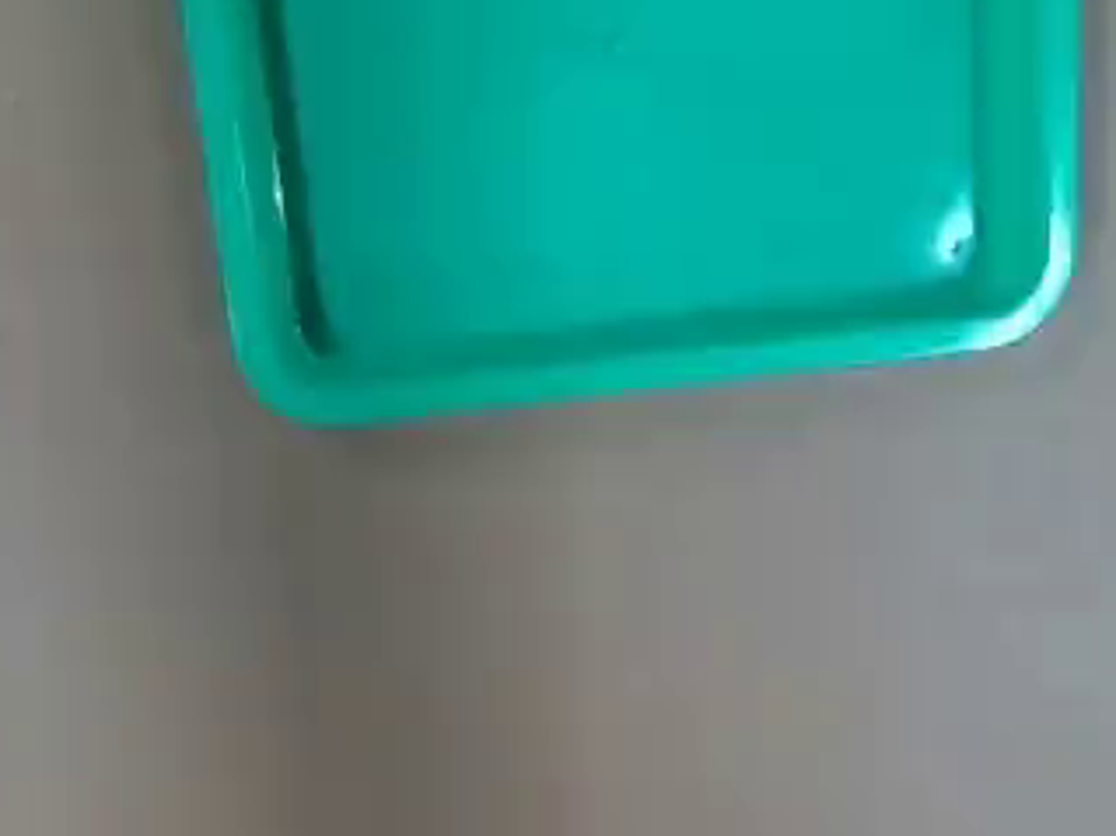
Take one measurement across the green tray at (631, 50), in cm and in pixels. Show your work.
True span ≈ 33.8 cm
Edge pixels: (194, 69), (1079, 69)
Span in the image = 1079 - 194 = 885 px
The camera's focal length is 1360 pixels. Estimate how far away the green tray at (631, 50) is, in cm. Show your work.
Distance = focal length · true span / span in the image = 1360 · 33.8 / 885 = 51.9 cm
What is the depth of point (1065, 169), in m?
0.526
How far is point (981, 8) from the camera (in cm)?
53.1
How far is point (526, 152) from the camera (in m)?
0.542
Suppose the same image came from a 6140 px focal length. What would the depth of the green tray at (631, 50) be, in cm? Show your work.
Distance = focal length · true span / span in the image = 6140 · 33.8 / 885 = 234.5 cm
